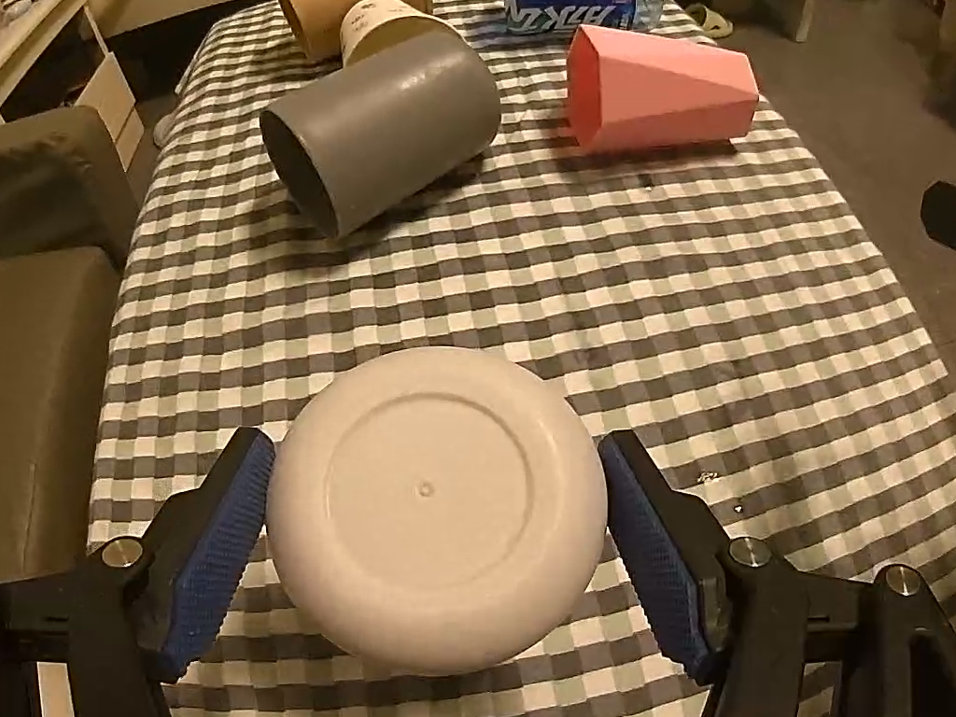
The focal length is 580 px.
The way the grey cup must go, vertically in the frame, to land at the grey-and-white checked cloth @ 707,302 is down.
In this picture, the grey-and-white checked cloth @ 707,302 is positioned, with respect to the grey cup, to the right.
